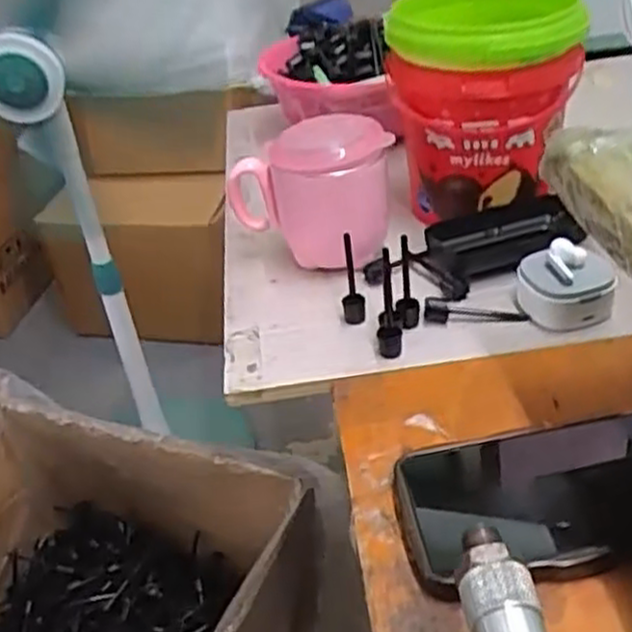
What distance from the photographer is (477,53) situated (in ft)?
1.562

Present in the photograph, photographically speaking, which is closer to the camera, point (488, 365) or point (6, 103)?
point (488, 365)

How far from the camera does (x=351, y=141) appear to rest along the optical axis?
49.3 cm

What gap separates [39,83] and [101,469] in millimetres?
471

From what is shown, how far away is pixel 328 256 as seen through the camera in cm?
56.0

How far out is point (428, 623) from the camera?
0.317 metres

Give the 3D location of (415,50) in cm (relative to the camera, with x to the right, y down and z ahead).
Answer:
(6.6, -17.5, 50.6)

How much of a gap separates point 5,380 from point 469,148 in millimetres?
688

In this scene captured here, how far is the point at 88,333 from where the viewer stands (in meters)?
1.795

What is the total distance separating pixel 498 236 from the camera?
0.544 m

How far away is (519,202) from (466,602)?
35.5cm

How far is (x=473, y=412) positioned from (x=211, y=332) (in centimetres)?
130.0

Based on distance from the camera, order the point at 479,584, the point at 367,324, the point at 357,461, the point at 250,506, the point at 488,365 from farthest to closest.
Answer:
the point at 250,506 → the point at 367,324 → the point at 488,365 → the point at 357,461 → the point at 479,584

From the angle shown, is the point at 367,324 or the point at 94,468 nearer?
the point at 367,324

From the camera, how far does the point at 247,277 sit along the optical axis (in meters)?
0.557

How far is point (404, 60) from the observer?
1.713ft

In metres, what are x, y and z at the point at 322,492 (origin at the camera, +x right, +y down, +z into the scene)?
(0.006, 0.170, 0.744)

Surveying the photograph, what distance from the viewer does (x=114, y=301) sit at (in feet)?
3.974

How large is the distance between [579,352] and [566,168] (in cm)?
13.3

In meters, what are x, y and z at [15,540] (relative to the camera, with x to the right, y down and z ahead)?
(-0.404, 0.303, 1.051)

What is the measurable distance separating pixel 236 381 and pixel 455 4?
0.316 metres

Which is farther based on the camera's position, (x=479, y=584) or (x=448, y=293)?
(x=448, y=293)

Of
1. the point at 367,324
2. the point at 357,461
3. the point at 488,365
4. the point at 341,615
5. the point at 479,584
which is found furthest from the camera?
the point at 341,615
